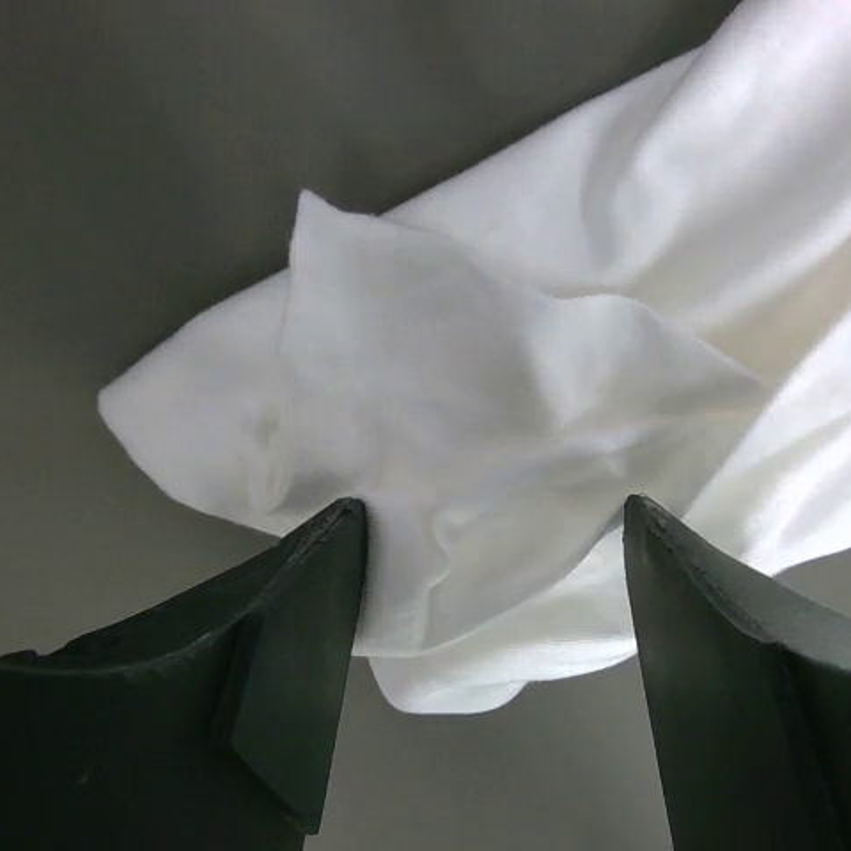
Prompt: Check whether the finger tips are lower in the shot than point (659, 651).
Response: no

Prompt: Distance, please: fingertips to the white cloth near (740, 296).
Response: ~6.8 centimeters

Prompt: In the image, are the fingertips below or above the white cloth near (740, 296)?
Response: below

